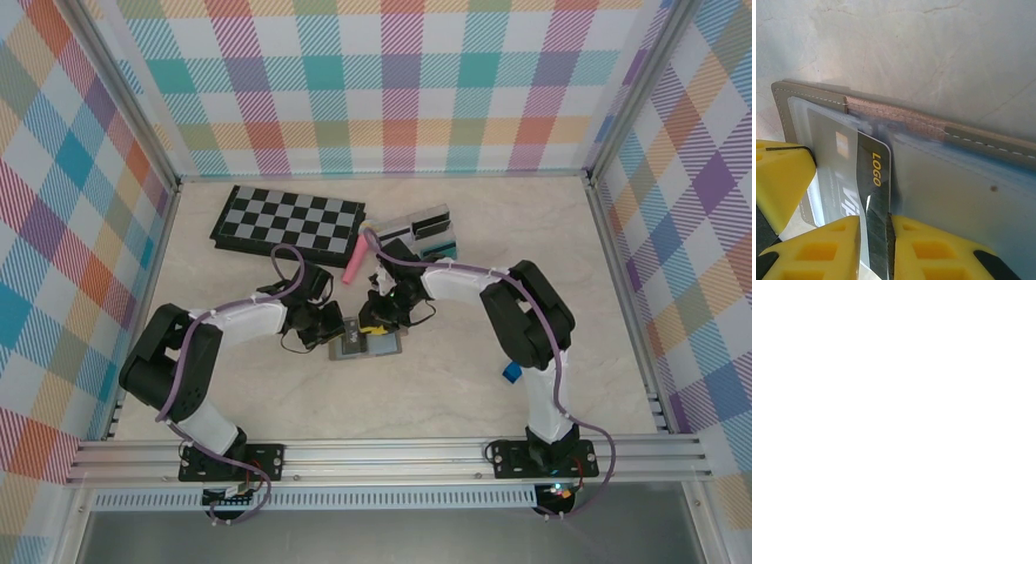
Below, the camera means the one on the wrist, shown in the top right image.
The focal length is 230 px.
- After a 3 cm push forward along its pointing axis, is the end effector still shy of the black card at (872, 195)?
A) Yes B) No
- B
